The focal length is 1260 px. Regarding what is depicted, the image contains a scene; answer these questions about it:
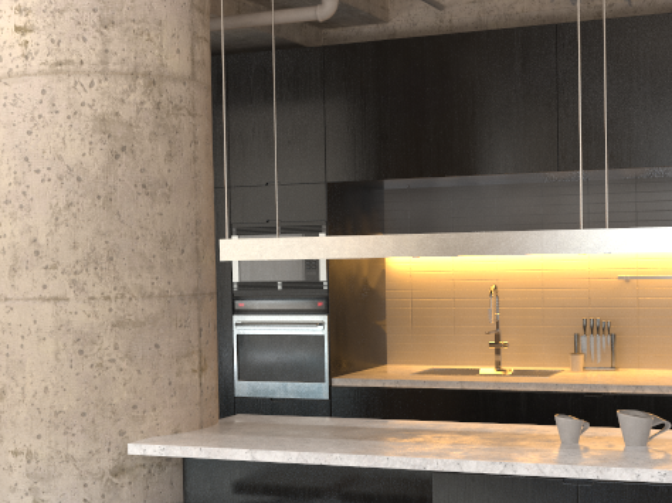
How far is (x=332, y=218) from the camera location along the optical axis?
791 cm

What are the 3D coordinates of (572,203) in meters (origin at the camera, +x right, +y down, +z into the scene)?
(1.54, -0.31, 8.25)

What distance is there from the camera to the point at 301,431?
5.45m

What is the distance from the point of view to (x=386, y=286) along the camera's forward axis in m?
8.76

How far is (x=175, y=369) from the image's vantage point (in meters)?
5.45

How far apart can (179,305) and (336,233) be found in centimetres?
261

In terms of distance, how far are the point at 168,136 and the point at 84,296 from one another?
2.57 ft

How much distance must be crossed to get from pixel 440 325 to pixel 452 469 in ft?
13.1

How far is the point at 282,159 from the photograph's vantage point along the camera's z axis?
7941 millimetres

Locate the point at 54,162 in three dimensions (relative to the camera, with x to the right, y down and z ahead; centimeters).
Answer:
(-118, -38, 529)

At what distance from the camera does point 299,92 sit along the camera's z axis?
7896mm

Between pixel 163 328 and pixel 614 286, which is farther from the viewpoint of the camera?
pixel 614 286

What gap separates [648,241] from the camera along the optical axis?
457 centimetres

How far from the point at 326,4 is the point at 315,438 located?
2382mm

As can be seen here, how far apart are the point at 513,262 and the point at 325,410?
5.42 feet

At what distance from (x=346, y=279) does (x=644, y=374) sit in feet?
6.39

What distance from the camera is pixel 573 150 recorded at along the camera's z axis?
7.23 metres

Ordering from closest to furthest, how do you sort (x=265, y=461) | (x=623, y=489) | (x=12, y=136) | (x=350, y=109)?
(x=623, y=489) < (x=265, y=461) < (x=12, y=136) < (x=350, y=109)

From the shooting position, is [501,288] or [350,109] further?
[501,288]

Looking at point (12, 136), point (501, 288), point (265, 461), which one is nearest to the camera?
point (265, 461)

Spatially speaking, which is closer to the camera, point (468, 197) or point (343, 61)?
point (343, 61)

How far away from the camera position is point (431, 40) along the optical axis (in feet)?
24.8

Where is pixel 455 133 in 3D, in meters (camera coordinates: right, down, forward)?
(0.71, -0.70, 7.50)
